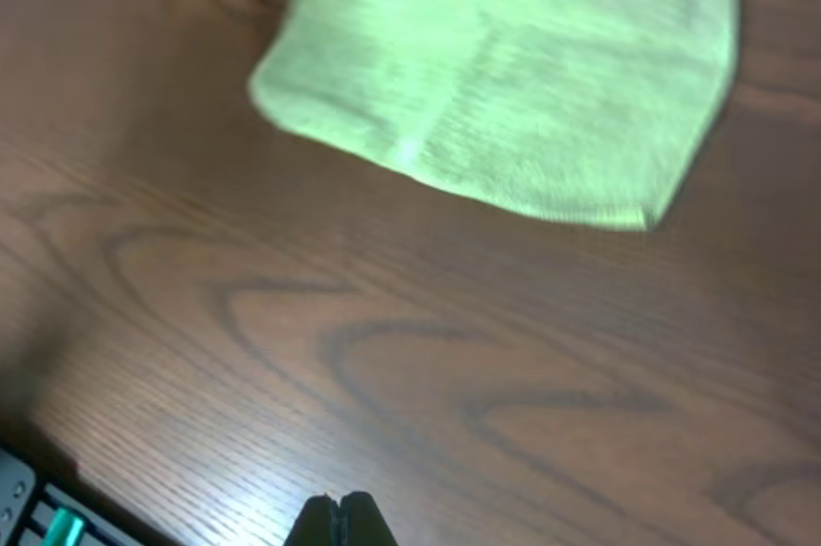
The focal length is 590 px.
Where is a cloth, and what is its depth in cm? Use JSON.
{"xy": [536, 102], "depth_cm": 38.4}
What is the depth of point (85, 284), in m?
0.46
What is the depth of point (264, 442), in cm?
38.7
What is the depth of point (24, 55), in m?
0.55
